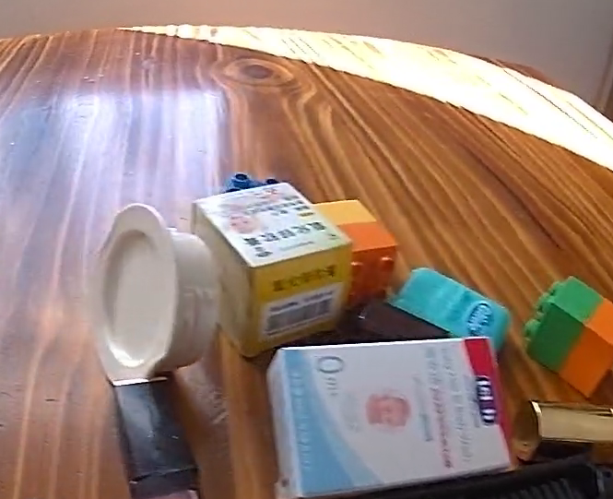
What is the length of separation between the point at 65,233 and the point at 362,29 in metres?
1.09

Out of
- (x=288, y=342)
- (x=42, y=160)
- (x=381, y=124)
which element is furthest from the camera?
(x=381, y=124)

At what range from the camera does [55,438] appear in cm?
17.3

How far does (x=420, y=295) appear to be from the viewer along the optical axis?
0.789 ft

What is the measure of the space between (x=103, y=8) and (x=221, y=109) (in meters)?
0.83

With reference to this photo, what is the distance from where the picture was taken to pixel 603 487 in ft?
0.56

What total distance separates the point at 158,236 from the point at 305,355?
6.0 cm

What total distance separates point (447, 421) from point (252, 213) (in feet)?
0.35

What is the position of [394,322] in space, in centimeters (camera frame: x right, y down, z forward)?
(3.5, 2.8, 22.1)

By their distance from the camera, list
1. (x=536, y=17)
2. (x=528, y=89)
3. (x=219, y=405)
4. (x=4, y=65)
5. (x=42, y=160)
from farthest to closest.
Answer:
(x=536, y=17)
(x=528, y=89)
(x=4, y=65)
(x=42, y=160)
(x=219, y=405)

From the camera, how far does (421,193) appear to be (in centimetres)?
35.7

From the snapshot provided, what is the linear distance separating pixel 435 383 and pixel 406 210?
6.82 inches

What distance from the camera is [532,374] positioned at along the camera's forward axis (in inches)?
9.29

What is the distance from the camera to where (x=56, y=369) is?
199 millimetres

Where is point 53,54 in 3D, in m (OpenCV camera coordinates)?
(-0.252, -0.214, 0.529)

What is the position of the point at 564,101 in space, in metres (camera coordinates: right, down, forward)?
(0.324, -0.196, 0.649)

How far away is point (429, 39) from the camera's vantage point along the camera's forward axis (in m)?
1.25

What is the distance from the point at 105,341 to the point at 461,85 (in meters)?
0.51

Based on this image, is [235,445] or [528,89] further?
[528,89]

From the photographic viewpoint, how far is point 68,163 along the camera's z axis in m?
0.33

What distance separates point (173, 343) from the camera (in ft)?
0.56

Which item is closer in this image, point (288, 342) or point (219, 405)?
point (219, 405)

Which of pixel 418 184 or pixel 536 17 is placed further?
pixel 536 17
